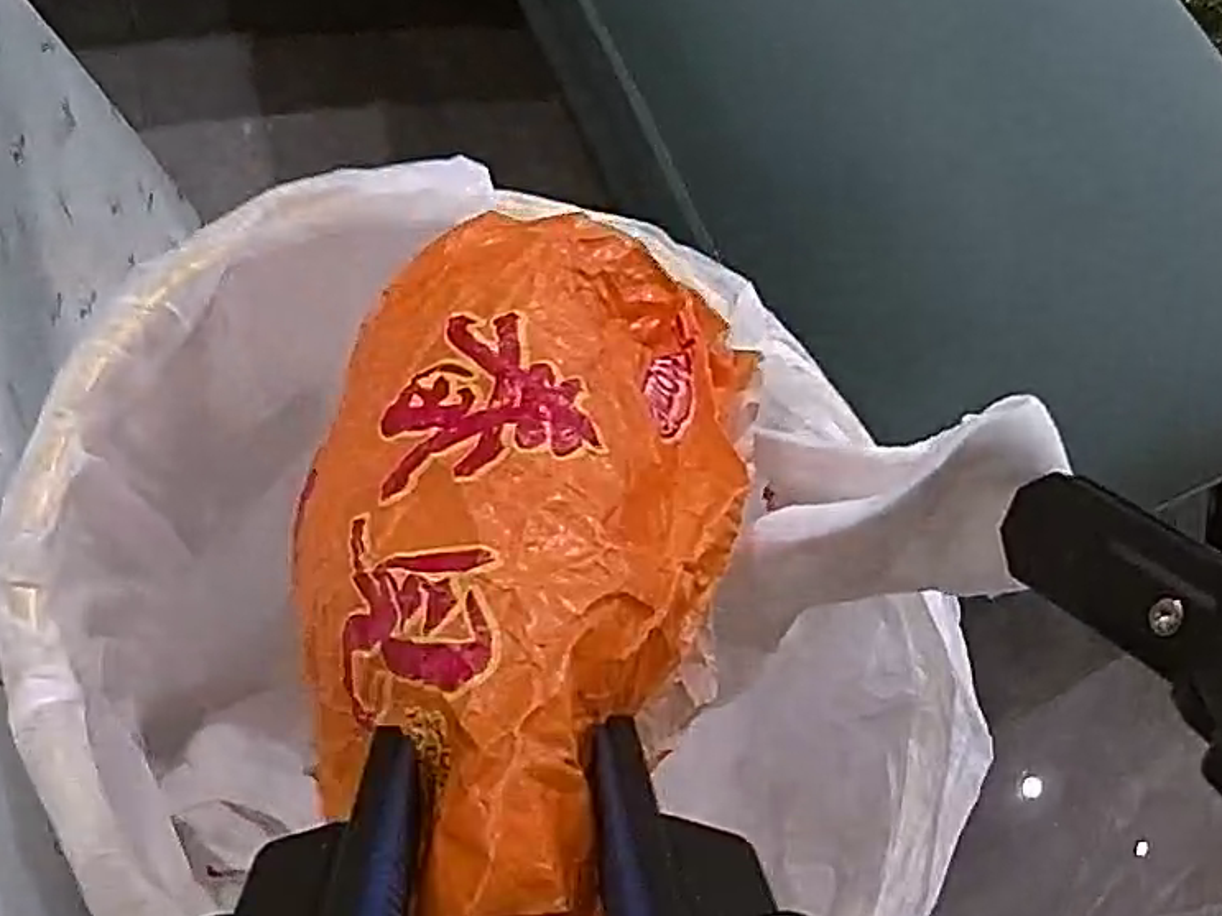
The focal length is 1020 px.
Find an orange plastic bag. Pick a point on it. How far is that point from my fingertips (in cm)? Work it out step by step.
Where the fingertips would meet: pixel (498, 753), depth ~ 13.1 cm
Orange plastic bag: pixel (518, 515), depth ~ 12.9 cm
Forward = object depth - fingertip depth = 12.9 - 13.1 = -0.2 cm
Right of the fingertips ~ 0.3 cm
Down from the fingertips ~ -3.1 cm
Distance = sqrt(forward**2 + right**2 + down**2) = sqrt((-0.2)**2 + 0.3**2 + (-3.1)**2) = 3.1 cm
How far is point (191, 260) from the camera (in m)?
0.241
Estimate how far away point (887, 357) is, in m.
0.487
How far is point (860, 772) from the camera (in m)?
0.269
